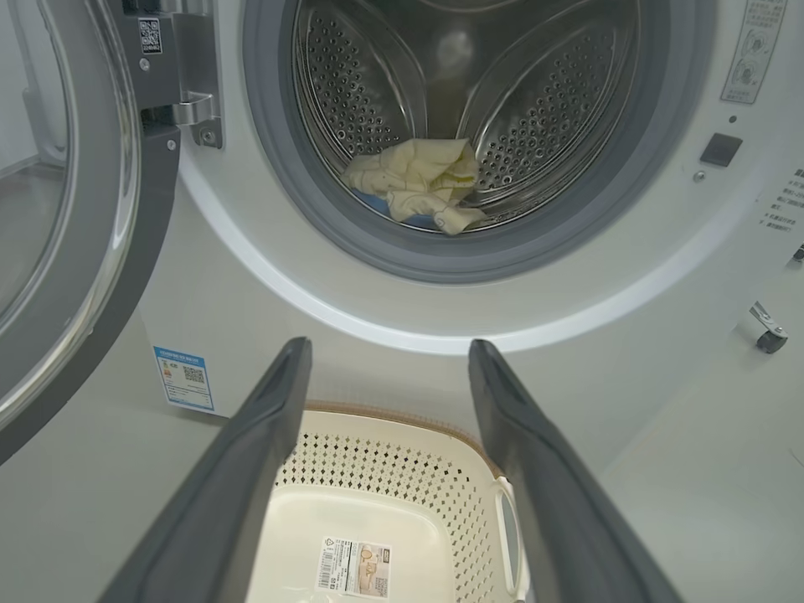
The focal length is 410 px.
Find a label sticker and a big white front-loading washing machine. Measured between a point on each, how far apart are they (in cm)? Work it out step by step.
Label sticker: at (353, 562), depth ≈ 45.1 cm
Big white front-loading washing machine: at (674, 122), depth ≈ 27.7 cm
Difference across the image ≈ 48.2 cm
Depth difference = 45.1 - 27.7 = 17.4 cm
Straight-line distance = √(difference across the image² + depth difference²) = √(48.2² + 17.4²) = 51.2 cm
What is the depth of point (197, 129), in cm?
32.8
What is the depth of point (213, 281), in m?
0.41
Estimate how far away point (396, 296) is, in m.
0.41
